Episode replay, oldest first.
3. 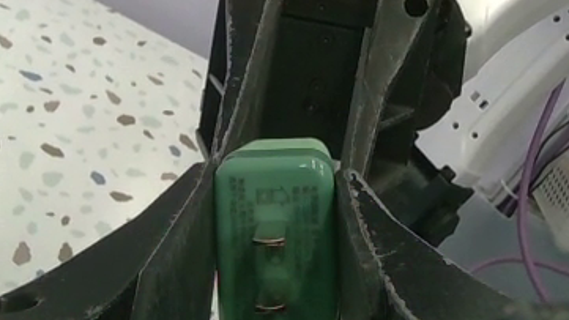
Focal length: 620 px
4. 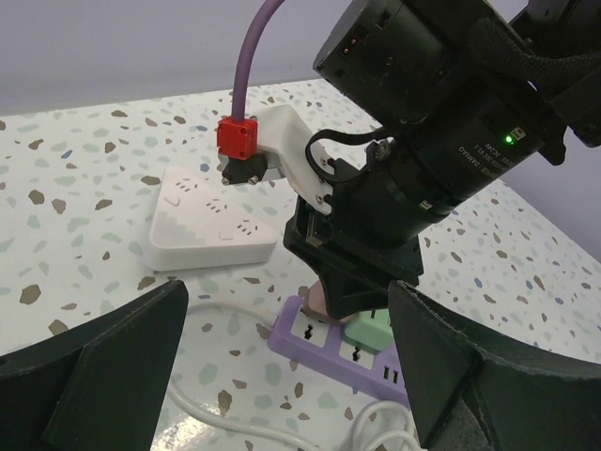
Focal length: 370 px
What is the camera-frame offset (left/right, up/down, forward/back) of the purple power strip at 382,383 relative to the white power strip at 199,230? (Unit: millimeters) Right: 173 mm, down: 138 mm, back: 25 mm.
